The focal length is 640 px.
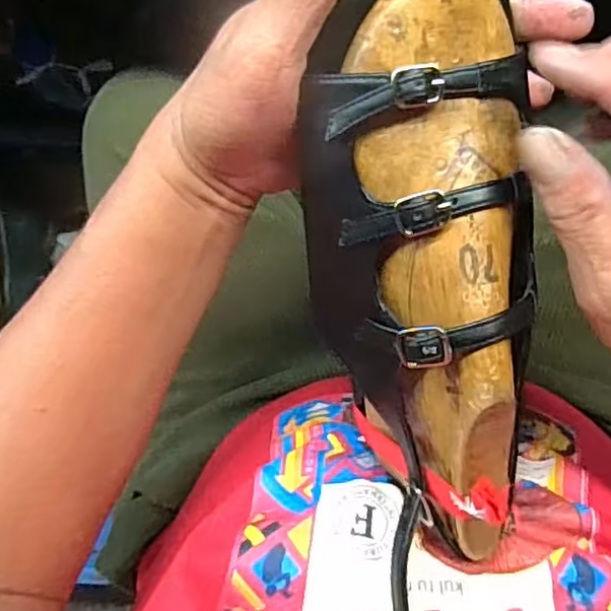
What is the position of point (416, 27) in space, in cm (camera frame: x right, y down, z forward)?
(4.0, -10.1, 21.5)

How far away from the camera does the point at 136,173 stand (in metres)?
0.28

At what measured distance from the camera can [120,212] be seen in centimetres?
28.2

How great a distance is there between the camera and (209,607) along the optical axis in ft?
0.89

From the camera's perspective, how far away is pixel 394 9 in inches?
8.46

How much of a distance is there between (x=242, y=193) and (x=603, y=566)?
0.22m

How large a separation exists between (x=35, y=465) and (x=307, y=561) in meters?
0.12

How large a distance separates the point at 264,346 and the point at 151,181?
0.22 m

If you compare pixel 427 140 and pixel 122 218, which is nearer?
pixel 427 140

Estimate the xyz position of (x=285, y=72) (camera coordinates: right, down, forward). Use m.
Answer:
(-0.007, -0.088, 0.229)

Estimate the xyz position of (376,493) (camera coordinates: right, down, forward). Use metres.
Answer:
(0.035, 0.085, 0.321)

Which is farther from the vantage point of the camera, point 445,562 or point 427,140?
point 445,562

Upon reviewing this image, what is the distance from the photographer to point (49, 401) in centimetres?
29.4

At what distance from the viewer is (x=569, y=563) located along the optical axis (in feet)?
0.93

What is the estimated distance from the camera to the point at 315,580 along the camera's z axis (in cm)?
29.4

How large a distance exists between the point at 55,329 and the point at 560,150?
21.7cm

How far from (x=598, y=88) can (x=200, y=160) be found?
156 mm

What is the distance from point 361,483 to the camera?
1.073ft

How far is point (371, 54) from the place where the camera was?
0.22 meters
